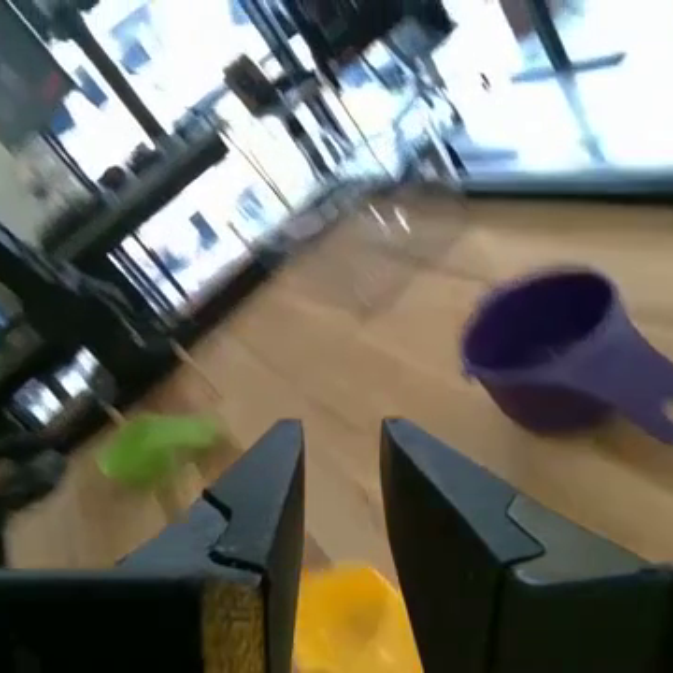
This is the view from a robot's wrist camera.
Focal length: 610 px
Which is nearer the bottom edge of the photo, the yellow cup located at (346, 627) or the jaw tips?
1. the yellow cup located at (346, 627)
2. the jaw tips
1.
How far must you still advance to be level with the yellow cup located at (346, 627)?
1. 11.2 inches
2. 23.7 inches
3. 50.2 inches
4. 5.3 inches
4.
